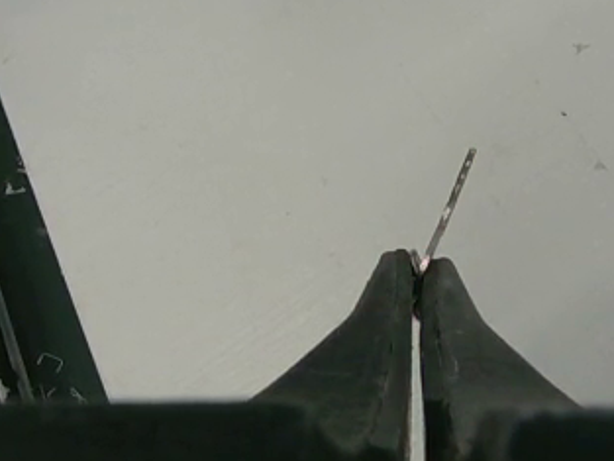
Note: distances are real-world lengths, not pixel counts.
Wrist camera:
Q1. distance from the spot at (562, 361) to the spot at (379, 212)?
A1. Around 10.3 centimeters

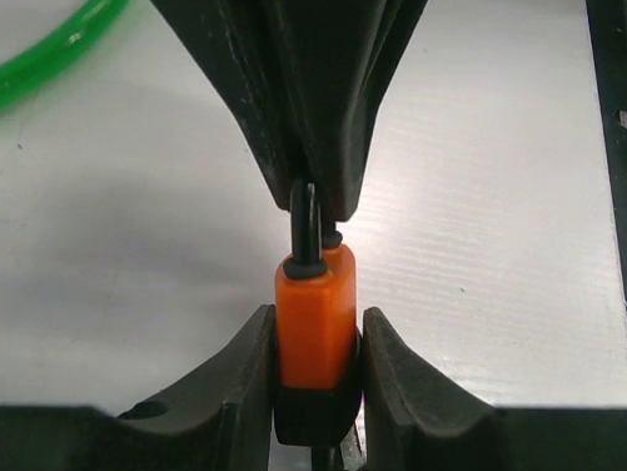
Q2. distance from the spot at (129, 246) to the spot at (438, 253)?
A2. Around 11.2 centimeters

